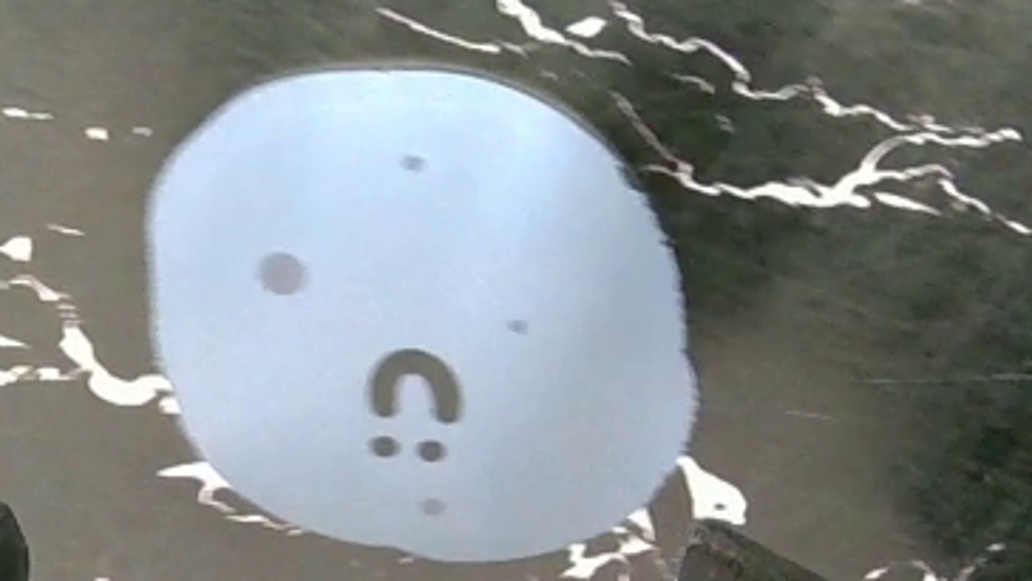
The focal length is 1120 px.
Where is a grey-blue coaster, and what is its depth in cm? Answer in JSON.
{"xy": [421, 335], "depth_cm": 17.1}
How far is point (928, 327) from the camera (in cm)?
15.8
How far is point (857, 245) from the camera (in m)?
0.153
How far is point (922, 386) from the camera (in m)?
0.163
